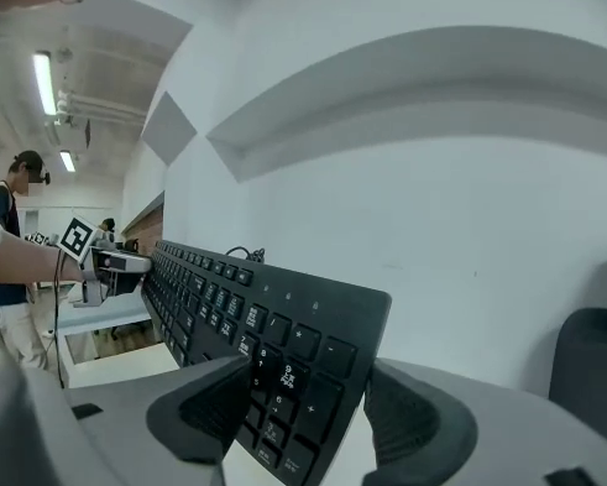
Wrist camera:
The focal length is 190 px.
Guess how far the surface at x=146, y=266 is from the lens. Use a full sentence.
The surface at x=146, y=266 sits 26.4 centimeters from the camera.
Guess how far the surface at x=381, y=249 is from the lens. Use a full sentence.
The surface at x=381, y=249 sits 42.2 centimeters from the camera.
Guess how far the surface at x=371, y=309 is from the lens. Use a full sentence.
The surface at x=371, y=309 sits 8.4 centimeters from the camera.
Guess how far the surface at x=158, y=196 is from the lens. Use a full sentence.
The surface at x=158, y=196 sits 116.2 centimeters from the camera.
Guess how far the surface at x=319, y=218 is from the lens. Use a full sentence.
The surface at x=319, y=218 sits 52.9 centimeters from the camera.
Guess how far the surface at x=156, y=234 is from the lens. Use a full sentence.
The surface at x=156, y=234 sits 162.3 centimeters from the camera.
